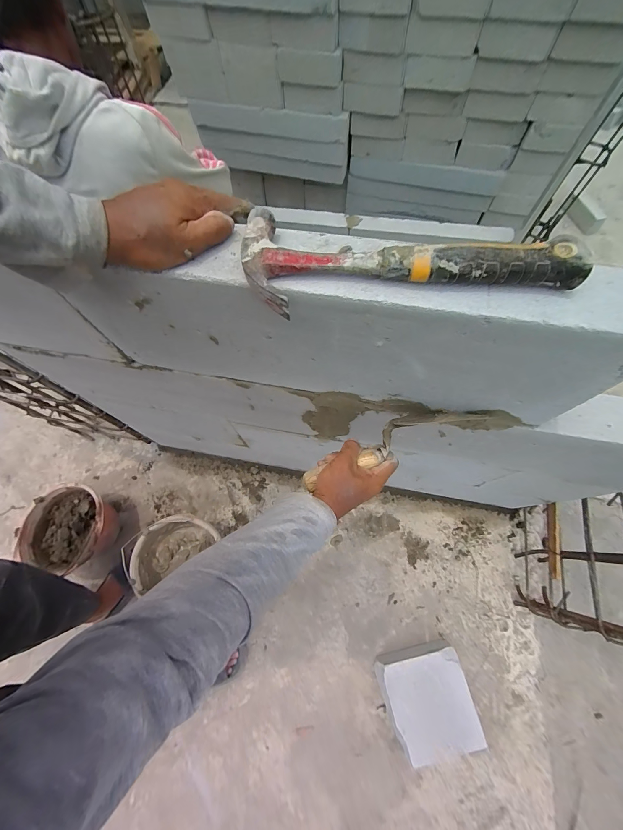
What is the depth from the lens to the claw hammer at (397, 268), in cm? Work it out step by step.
Edges: (239, 252), (579, 286)
Real size across the line of sight ≈ 28.5 cm
Apparent size = sqrt((579 - 239)^2 + (286 - 252)^2) = 342 px
Focal length ≈ 300 px
Distance = focal length * real size / apparent size = 300 * 28.5 / 342 = 25.0 cm
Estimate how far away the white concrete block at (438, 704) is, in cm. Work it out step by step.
Edges: (409, 647), (447, 760)
Real size across the line of sight ≈ 30.3 cm
Apparent size = sqrt((447 - 409)^2 + (760 - 647)^2) = 119 px
Distance = focal length * real size / apparent size = 300 * 30.3 / 119 = 76.4 cm
